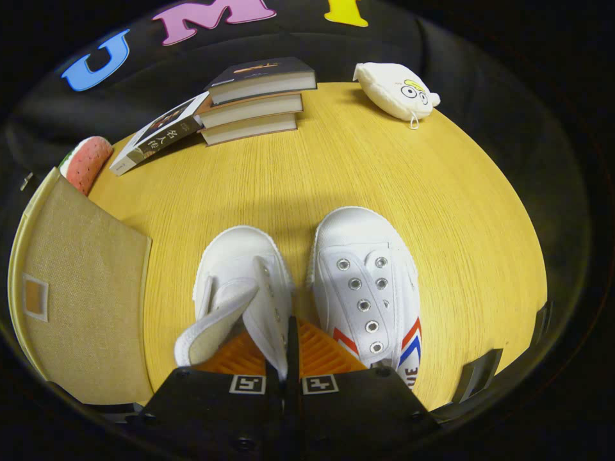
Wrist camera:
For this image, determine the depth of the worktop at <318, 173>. 259 mm
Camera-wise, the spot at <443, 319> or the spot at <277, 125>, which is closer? The spot at <443, 319>
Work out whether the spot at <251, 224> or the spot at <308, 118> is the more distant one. The spot at <308, 118>
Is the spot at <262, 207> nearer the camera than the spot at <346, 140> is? Yes
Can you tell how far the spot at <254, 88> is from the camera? 236 mm
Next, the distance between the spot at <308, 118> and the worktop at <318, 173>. 168 mm
